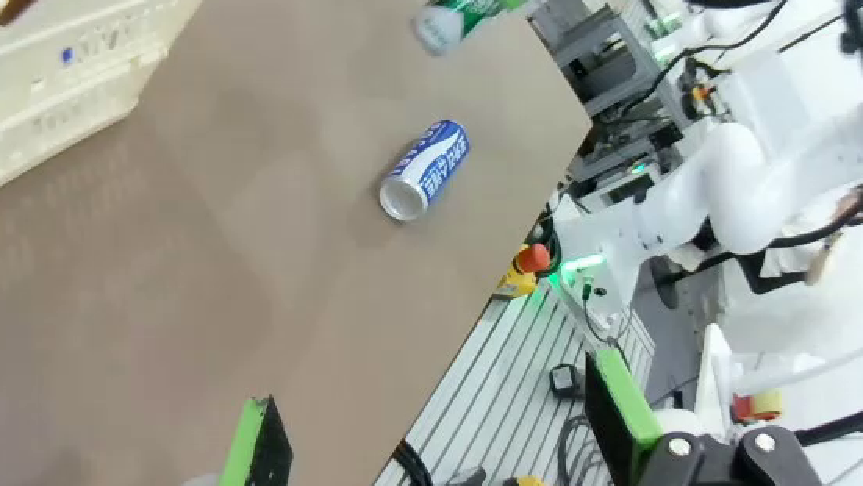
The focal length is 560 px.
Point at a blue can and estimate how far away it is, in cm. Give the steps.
Location: (422, 171)
Edge pixels: (406, 155), (444, 187)
Apparent size = √((444 - 406)² + (187 - 155)²) = 50 px
Physical size ≈ 5.0 cm
Depth = focal length · physical size / apparent size = 560 · 5.0 / 50 = 56.0 cm
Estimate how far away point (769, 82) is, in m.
1.947
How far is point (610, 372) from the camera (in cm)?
11.9
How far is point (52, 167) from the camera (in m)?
0.329
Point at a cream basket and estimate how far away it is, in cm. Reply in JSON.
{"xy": [16, 60], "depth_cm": 20.1}
